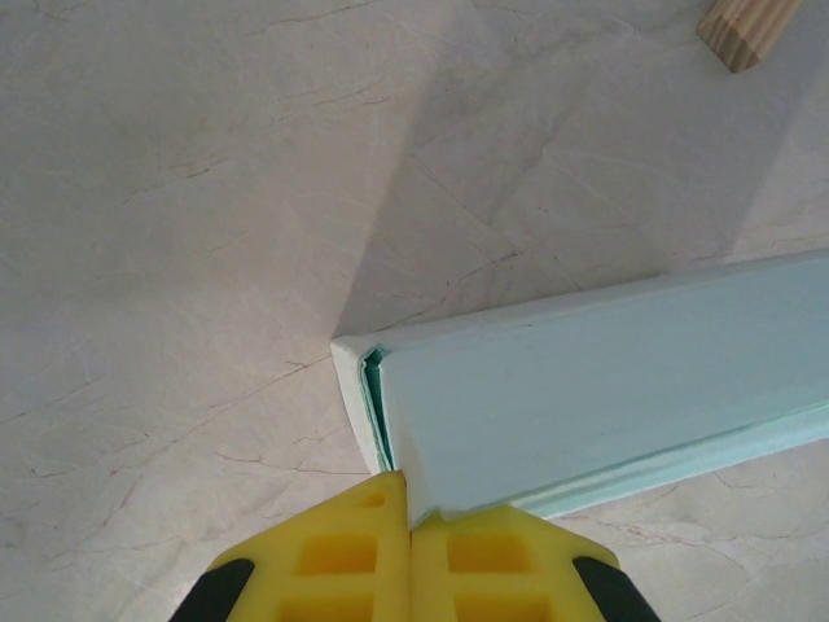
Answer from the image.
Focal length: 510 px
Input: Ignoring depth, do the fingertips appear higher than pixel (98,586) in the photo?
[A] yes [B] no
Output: [A]
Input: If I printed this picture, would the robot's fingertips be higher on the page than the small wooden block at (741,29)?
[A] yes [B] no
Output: [B]
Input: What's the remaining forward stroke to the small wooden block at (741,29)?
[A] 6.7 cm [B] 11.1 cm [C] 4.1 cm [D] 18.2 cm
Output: [D]
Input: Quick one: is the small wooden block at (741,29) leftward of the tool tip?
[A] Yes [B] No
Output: [B]
